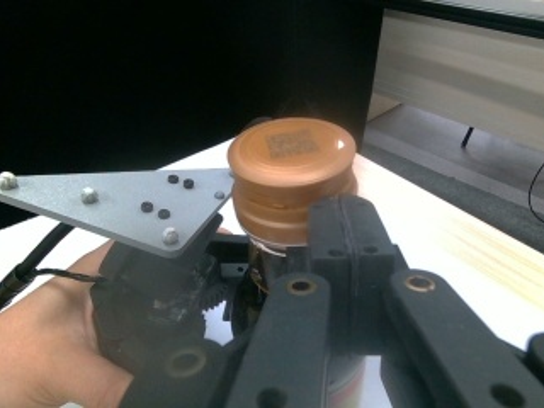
- How far is pixel column 152, row 306 from where the picture was taken? Report lengths in cm. Leave out the unit.
= 16.3
- How far is pixel column 17, row 58 from where the picture was taken? Report lengths in cm. Leave out the unit.
= 75.5
- How far is pixel column 28, row 313 from where the picture was taken? Report lengths in cm. Leave out the unit.
= 17.4
- How far is pixel column 254, row 225 from where the picture was taken? Report lengths in cm. Leave out the unit.
= 11.8
- How far is pixel column 19, row 366 from where the picture was taken? Report lengths in cm. Leave out the unit.
= 16.2
- How far is pixel column 104, row 267 from where the picture was taken? Report lengths in cm. Leave out the unit.
= 16.5
- Report the point-to-point distance between pixel column 17, row 58 and pixel column 152, row 306. Report lengths in cm. Leave out the unit.
= 80.5
- Distance of pixel column 434, row 379 from the lens? Report lengths in cm. Leave out the unit.
= 5.1
